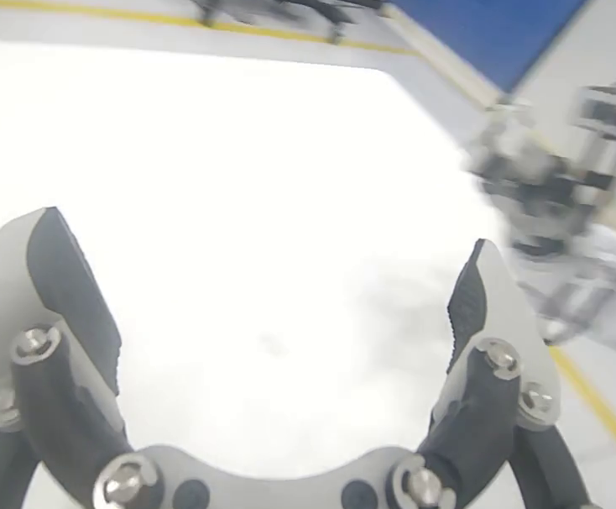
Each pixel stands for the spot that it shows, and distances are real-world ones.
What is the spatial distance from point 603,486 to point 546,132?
8.056 feet

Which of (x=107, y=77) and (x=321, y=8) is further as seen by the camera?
(x=321, y=8)

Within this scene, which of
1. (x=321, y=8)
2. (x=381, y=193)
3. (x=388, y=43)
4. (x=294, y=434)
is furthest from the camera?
(x=388, y=43)

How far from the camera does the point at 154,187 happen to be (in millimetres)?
400

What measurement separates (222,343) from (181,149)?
239 millimetres

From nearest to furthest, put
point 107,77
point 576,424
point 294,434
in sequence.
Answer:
point 294,434 → point 107,77 → point 576,424

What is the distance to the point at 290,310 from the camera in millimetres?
390

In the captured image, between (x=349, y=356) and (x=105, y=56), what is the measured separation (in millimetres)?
476

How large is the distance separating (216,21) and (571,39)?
7.474ft

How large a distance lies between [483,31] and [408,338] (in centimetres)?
313.0

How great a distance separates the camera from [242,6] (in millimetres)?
2248

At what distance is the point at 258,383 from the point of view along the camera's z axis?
331mm

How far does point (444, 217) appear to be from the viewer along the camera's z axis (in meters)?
0.625

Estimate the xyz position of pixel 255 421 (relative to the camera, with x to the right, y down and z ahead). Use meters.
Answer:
(-0.040, 0.127, 0.312)

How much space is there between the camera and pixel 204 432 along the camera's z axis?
28.9 cm

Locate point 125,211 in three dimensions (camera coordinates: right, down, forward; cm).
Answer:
(-17.3, -4.1, 36.7)

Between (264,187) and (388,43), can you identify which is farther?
(388,43)

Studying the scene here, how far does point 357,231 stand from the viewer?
20.11 inches

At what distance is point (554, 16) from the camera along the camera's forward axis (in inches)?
100.10

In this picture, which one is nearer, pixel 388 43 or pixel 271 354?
pixel 271 354

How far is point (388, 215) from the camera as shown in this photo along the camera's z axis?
562 millimetres

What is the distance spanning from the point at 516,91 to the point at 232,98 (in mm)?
2999

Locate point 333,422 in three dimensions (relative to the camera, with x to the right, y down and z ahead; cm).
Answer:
(2.1, 13.8, 34.2)
